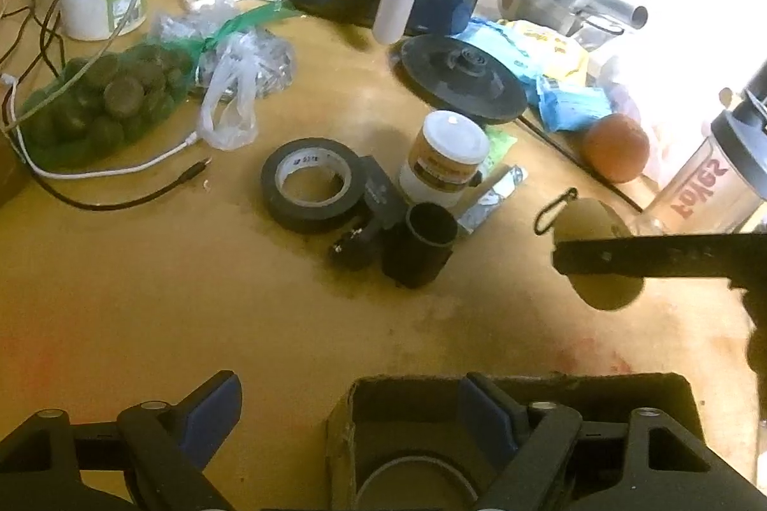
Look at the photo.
If a robot sorting these two by position mixed up its rule and ordered them right-to-left instead of left-to-right, which comes first, the white jar or the black tape roll? -> the white jar
Scanning the photo from left to right, which object comes up first: the shaker bottle near [738, 167] or the black tape roll? -> the black tape roll
Is the left half of the image free of the shaker bottle near [738, 167]? -> yes
